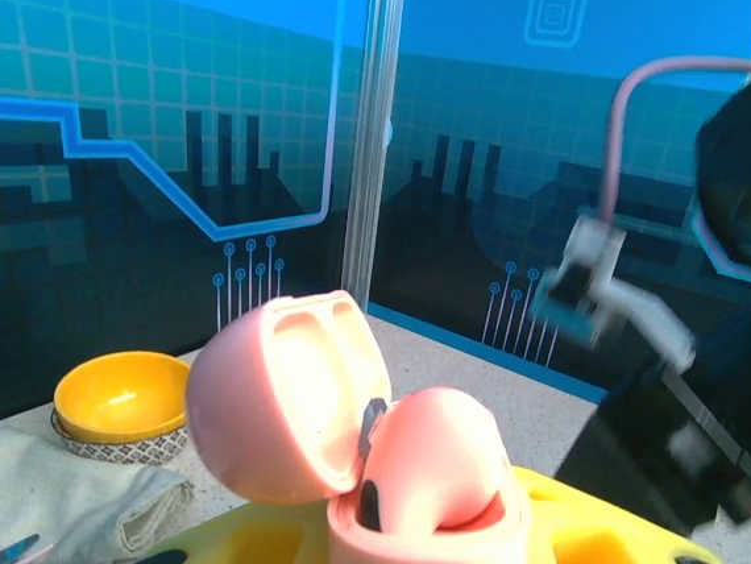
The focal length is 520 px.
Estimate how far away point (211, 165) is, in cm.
61.9
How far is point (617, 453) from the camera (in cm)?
21.3
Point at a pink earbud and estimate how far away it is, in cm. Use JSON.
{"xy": [438, 465], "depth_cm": 5.1}
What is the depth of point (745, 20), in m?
0.57
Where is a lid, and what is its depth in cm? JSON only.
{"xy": [323, 360], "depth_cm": 6.7}
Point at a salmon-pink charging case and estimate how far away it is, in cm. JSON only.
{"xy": [282, 422], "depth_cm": 4.8}
